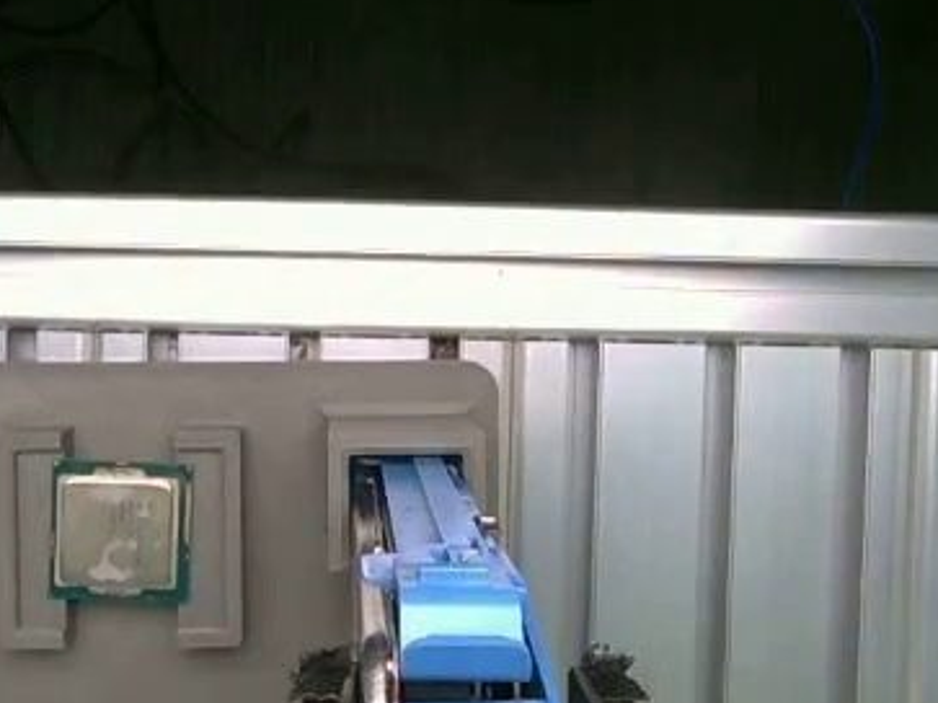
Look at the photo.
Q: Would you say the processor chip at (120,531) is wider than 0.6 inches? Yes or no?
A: Yes.
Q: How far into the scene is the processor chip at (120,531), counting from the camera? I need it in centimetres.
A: 27 centimetres.
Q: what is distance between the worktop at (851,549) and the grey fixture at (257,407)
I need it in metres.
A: 0.18 metres.
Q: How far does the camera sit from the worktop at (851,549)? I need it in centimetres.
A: 29 centimetres.
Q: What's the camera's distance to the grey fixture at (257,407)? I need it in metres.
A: 0.28 metres.
